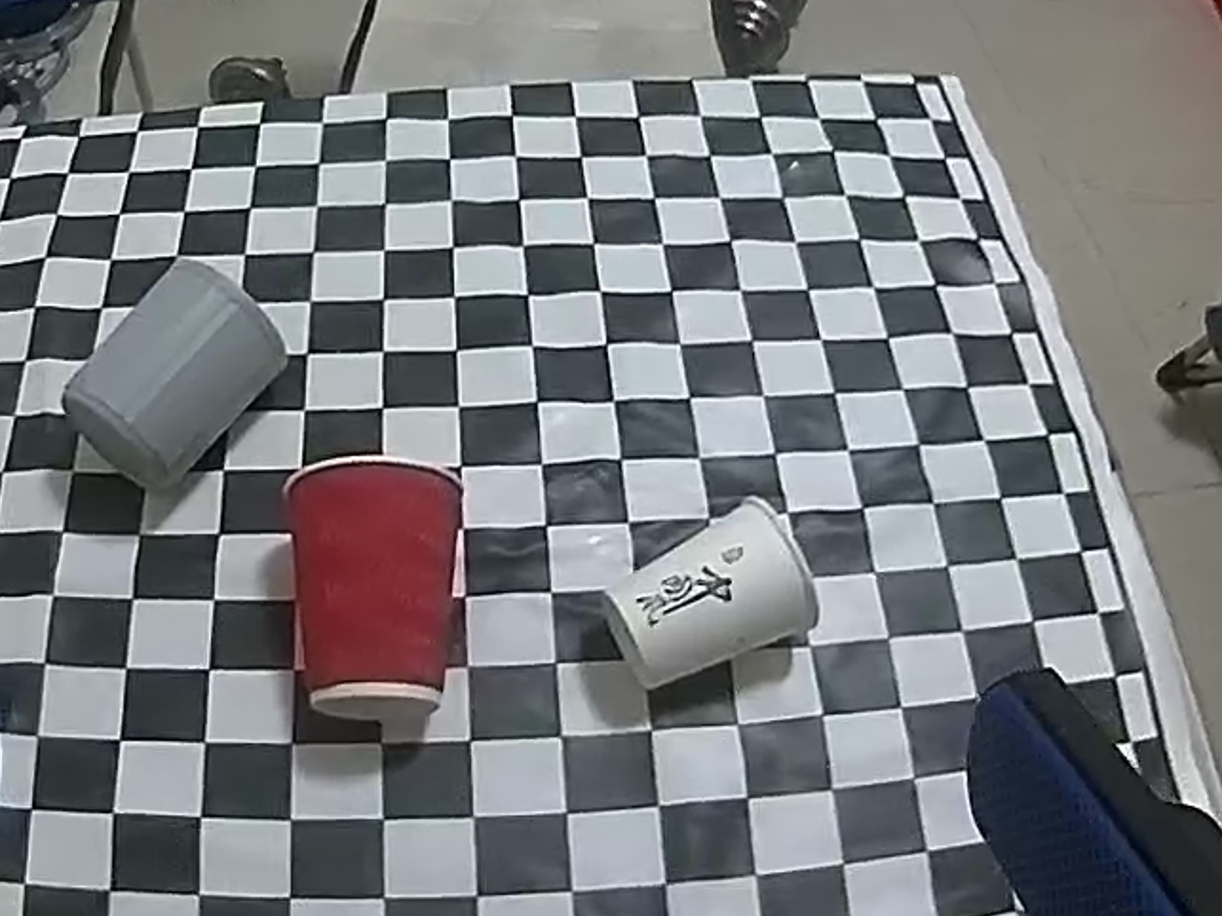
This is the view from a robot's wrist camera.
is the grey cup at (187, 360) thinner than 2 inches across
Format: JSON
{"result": false}
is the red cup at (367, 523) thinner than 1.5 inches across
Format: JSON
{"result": false}
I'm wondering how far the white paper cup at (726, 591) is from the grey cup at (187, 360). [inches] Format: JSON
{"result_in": 11.7}
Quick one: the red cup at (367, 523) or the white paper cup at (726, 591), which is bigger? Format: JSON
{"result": "red cup"}
